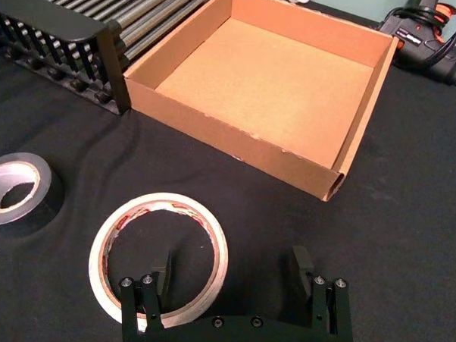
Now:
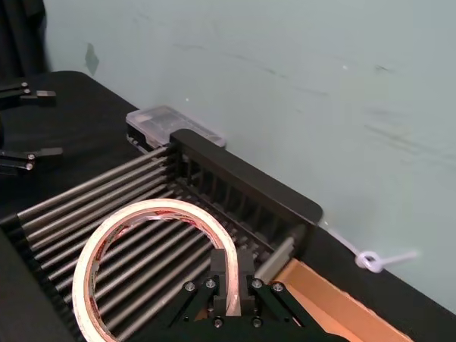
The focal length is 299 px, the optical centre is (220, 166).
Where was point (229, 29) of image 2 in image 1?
out of view
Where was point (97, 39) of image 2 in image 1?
out of view
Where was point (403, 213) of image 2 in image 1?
out of view
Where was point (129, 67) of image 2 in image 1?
out of view
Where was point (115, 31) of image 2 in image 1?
out of view
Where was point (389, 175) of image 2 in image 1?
out of view
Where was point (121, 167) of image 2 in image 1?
out of view
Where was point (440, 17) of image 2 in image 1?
out of view
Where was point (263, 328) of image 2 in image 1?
on the gripper
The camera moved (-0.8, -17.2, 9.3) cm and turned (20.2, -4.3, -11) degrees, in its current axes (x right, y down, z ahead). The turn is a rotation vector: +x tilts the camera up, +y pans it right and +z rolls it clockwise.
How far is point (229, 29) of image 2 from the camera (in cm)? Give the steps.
Same point in image 1: out of view, so can't triangulate
Depth by eye ≈ 40.5 cm
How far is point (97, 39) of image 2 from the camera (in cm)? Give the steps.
Same point in image 1: out of view, so can't triangulate
Depth by eye ≈ 67.6 cm
